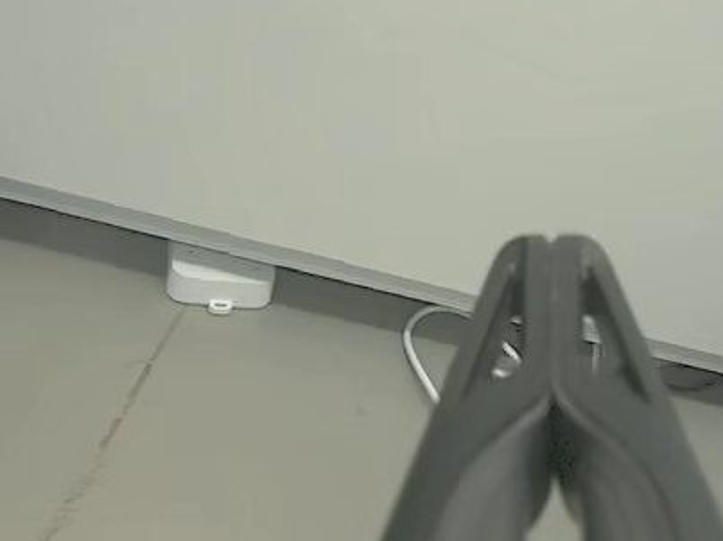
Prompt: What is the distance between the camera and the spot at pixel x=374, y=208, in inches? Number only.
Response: 30.8

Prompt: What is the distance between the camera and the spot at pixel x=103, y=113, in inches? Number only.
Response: 30.2

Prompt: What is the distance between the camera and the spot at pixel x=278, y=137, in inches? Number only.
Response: 29.7

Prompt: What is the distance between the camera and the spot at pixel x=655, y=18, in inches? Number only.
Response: 25.1

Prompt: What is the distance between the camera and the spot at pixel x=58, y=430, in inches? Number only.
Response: 28.4

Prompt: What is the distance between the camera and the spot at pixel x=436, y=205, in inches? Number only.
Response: 30.3

